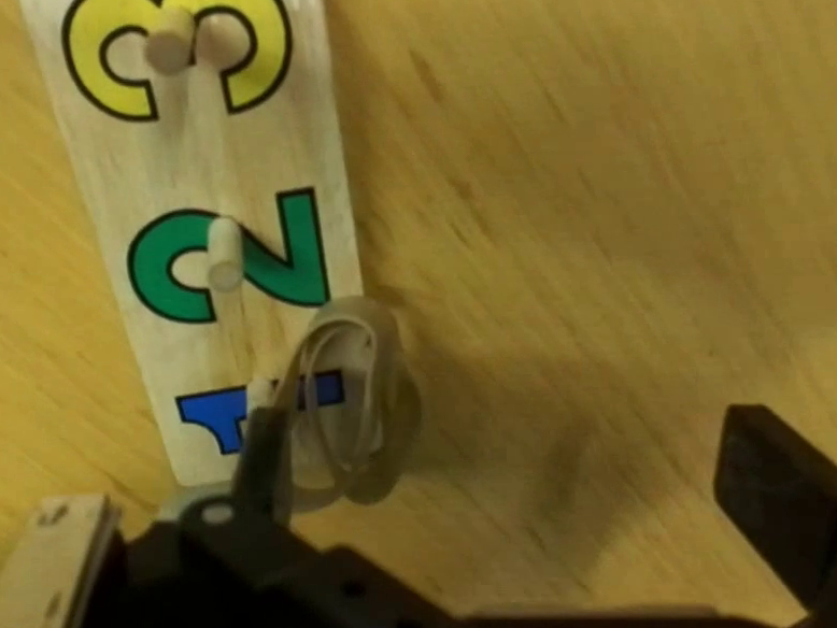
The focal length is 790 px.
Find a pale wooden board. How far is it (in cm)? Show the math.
Location: (209, 139)
Edge pixels: (97, 229), (341, 152)
Size in pixels = √((341 - 97)² + (229 - 152)²) = 256 px
Real size ≈ 5.5 cm
Depth = focal length × real size / size in pixels = 790 × 5.5 / 256 = 17.0 cm
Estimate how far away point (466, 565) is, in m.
0.242
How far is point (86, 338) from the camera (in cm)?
18.6
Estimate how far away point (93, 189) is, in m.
0.166
